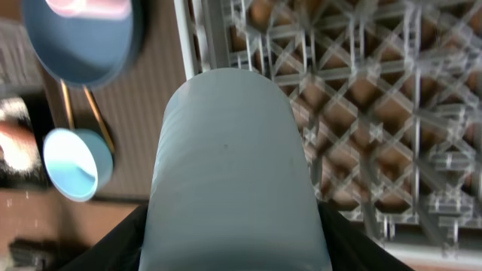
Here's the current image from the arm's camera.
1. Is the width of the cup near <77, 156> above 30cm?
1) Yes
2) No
2)
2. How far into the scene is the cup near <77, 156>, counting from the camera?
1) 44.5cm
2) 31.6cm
1)
